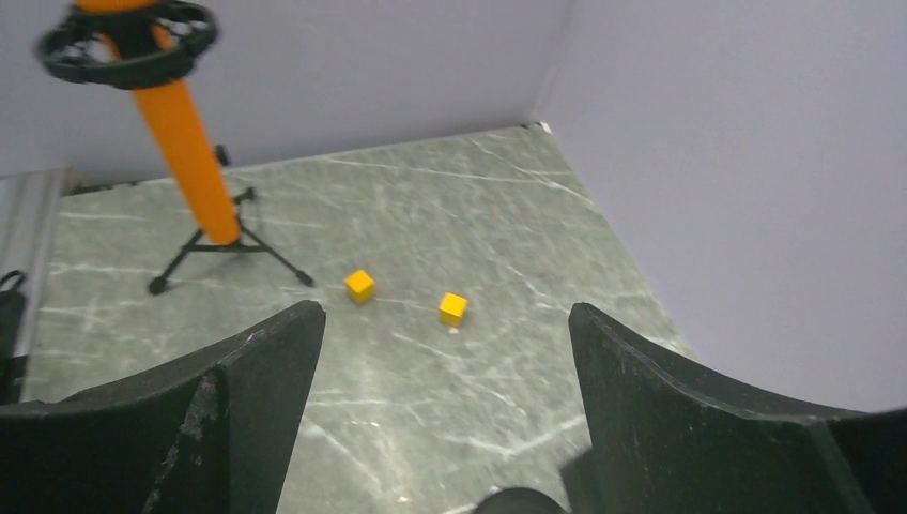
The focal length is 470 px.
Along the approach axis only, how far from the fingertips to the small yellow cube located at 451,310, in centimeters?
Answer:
The small yellow cube located at 451,310 lies ahead of the gripper tips, along the gripper axis, by 21.3 centimeters.
